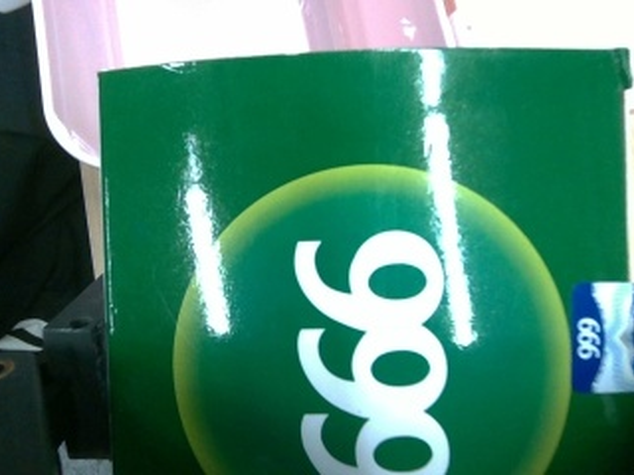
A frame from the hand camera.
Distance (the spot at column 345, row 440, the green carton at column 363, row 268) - 26 millimetres
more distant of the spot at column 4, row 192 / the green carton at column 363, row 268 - The spot at column 4, row 192
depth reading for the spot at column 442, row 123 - 63 millimetres
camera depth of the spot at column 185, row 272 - 65 millimetres
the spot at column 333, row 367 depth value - 64 millimetres
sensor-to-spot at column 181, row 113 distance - 64 millimetres
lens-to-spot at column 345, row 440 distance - 65 millimetres
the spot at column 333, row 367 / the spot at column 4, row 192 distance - 294 millimetres
